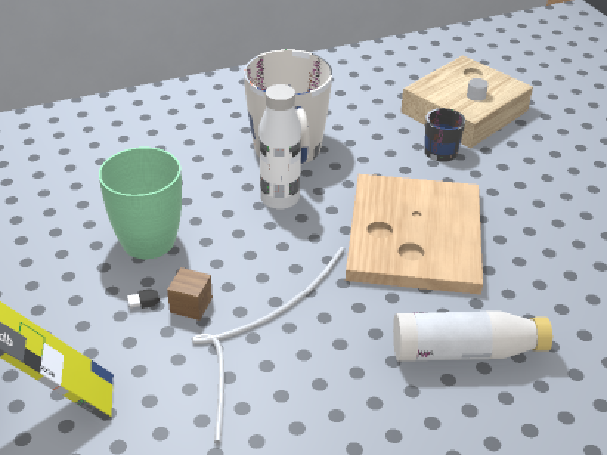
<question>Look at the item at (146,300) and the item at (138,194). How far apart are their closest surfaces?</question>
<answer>4.9 centimeters</answer>
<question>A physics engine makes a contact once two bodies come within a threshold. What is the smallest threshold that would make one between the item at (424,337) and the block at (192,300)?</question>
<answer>17.5 centimeters</answer>
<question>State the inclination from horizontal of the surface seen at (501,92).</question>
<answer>0 deg</answer>
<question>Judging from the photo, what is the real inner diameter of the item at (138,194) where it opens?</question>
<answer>7.5 centimeters</answer>
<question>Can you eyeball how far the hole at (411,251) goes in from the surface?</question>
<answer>0.8 centimeters</answer>
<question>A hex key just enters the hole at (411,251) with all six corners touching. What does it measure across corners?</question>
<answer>2.6 centimeters</answer>
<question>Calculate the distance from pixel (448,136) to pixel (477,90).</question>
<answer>9.0 centimeters</answer>
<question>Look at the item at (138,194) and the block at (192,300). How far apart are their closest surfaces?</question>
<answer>4.8 centimeters</answer>
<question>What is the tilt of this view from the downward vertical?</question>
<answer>49 deg</answer>
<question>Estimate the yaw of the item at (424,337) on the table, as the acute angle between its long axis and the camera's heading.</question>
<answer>86 deg</answer>
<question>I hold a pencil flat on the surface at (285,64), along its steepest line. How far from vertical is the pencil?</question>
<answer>3 deg</answer>
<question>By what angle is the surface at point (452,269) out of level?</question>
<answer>0 deg</answer>
